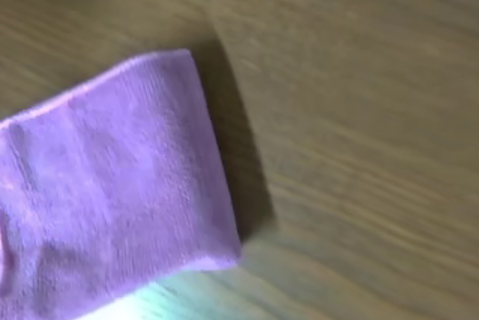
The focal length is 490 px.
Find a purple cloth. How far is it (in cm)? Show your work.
Pixel: (86, 208)
Endpoints: (46, 100), (114, 298)
Apparent span = √((114 − 46)² + (298 − 100)²) = 209 px
Actual span ≈ 10.9 cm
Depth = focal length × actual span / apparent span = 490 × 10.9 / 209 = 25.6 cm
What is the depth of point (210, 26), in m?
0.278
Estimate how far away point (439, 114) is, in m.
0.264
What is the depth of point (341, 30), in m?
0.268
